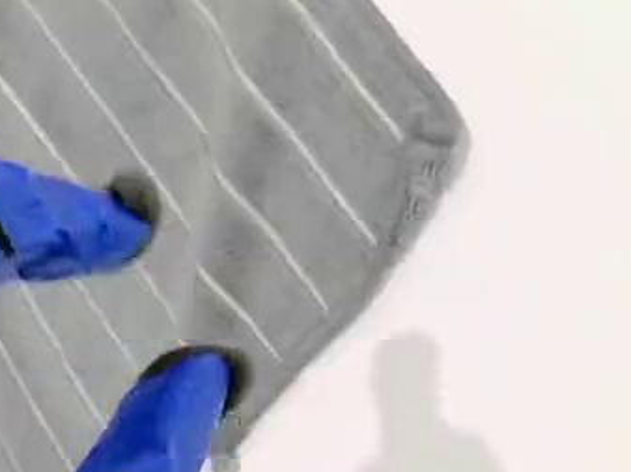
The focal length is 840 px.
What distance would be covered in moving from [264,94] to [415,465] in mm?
118

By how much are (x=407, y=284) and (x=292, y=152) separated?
0.177 ft

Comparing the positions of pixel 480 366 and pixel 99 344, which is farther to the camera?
pixel 99 344

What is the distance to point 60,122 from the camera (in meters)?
0.299

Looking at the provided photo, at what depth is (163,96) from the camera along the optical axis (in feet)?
0.910

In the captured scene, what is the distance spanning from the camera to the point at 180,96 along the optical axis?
10.77 inches

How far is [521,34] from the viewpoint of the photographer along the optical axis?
0.221 m

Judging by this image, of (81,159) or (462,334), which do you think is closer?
(462,334)

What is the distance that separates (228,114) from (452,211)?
0.078m

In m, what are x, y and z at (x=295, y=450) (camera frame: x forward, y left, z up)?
(0.258, 0.006, -0.067)

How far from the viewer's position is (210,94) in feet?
0.875

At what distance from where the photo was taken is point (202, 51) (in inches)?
10.53

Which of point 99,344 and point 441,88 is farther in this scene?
point 99,344

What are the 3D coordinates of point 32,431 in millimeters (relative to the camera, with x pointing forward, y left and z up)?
(316, 108, -75)

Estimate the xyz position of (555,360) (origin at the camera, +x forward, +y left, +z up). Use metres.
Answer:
(0.218, -0.061, -0.032)

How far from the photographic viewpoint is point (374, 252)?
0.798 feet

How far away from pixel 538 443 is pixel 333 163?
9.6 centimetres

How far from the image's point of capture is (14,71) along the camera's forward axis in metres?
0.309

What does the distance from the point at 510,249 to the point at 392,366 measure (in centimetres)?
4.8

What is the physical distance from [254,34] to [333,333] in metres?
0.093

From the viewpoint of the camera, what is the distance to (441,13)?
23.1cm
